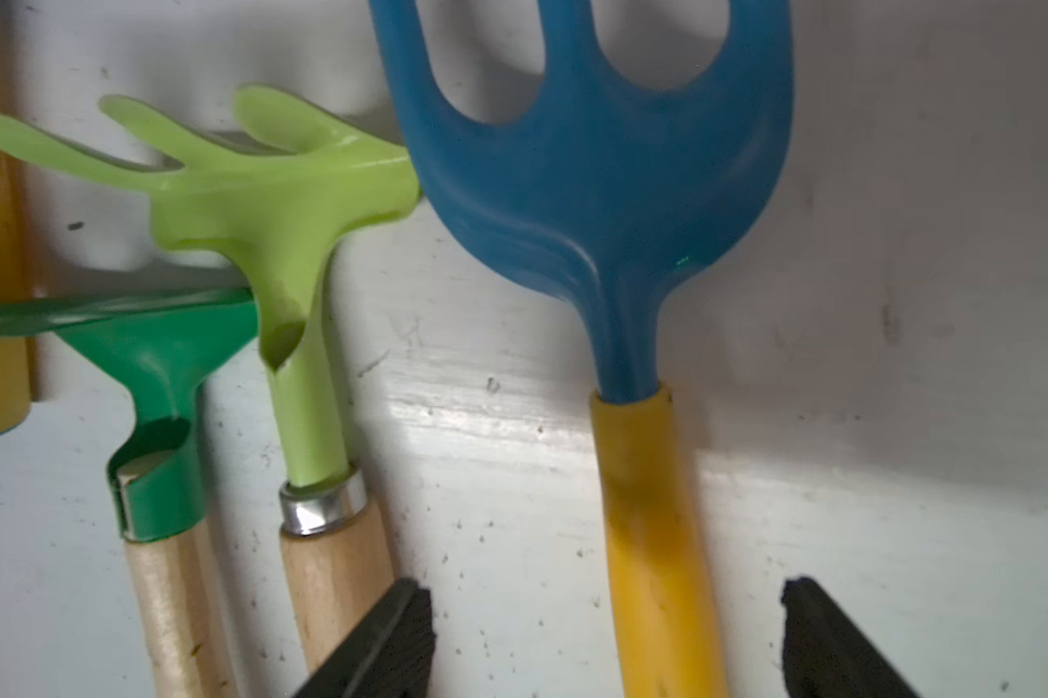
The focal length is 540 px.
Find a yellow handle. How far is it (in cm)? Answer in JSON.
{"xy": [658, 573], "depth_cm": 11.3}
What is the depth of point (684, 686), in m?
0.117
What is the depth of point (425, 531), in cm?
14.6
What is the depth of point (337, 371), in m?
0.139
